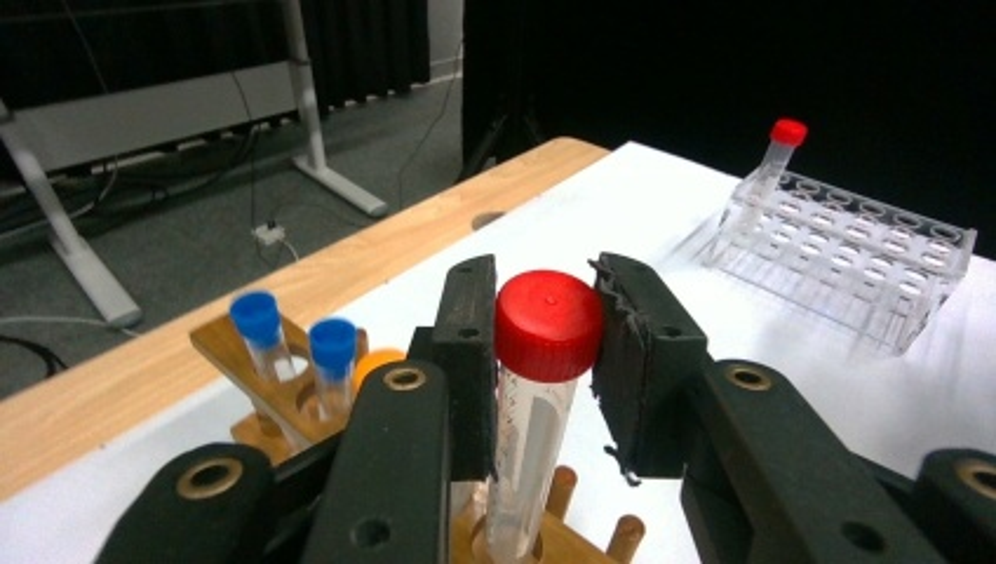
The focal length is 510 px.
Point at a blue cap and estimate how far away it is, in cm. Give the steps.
Pixel: (334, 332)
Endpoints: (332, 318), (332, 379)
Apparent size = 379 - 318 = 61 px
Actual size ~ 2.2 cm
Distance from the camera = focal length * actual size / apparent size = 510 * 2.2 / 61 = 18.4 cm
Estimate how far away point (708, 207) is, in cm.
52.5
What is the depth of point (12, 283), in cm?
128.8
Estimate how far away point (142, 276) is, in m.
1.349
